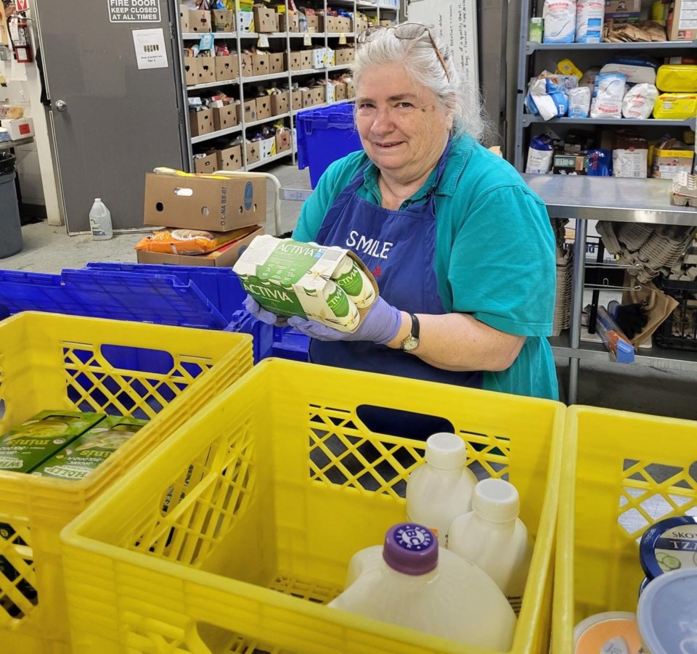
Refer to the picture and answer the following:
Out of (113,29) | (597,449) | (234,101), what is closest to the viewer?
(597,449)

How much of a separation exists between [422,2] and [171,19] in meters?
2.48

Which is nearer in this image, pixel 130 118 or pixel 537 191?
pixel 537 191

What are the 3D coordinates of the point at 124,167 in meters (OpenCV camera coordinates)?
(-1.91, -1.36, 5.95)

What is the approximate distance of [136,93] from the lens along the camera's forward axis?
5.82m

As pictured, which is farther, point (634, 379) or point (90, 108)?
point (90, 108)

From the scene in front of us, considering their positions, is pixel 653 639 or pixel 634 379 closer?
pixel 653 639

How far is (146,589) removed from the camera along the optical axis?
62cm

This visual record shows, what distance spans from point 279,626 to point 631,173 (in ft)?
15.1

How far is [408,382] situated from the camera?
99cm

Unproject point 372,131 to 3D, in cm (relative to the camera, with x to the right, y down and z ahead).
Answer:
(5, -45, 159)

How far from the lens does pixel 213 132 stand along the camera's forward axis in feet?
22.2

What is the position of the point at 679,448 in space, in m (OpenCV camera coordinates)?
(0.40, 0.15, 0.85)

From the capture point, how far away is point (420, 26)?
1521 mm

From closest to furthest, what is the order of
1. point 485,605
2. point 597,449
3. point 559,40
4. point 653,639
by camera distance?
point 653,639, point 485,605, point 597,449, point 559,40

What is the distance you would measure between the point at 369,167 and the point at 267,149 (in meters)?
6.84

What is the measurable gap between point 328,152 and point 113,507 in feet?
9.25

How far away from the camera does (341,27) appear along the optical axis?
33.4 feet

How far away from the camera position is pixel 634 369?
3.59 metres

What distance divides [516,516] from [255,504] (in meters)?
0.40

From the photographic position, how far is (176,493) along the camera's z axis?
0.88 m

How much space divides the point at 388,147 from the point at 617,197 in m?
1.71

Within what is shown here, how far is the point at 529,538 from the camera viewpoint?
848 millimetres
